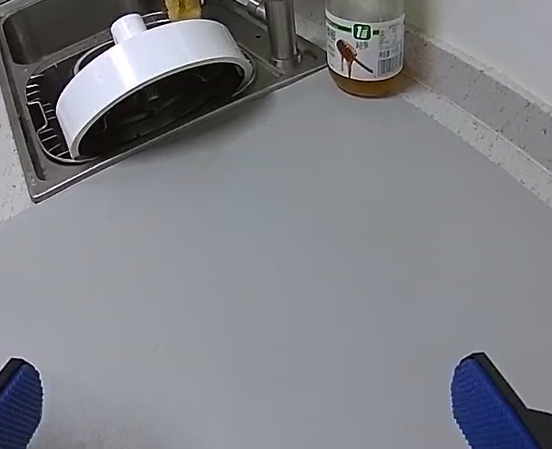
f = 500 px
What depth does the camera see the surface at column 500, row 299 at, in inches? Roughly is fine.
14 in.

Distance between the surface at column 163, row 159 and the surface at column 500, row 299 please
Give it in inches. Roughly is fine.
14 in.

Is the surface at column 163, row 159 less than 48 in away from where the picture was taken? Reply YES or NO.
YES.

